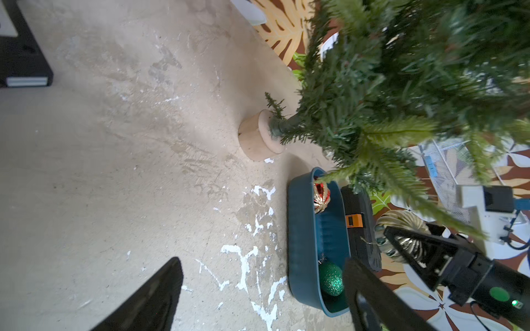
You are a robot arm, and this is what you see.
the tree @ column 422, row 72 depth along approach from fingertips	9.3 centimeters.
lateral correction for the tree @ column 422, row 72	Right.
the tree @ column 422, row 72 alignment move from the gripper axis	Right by 12.2 centimeters and up by 8.2 centimeters.
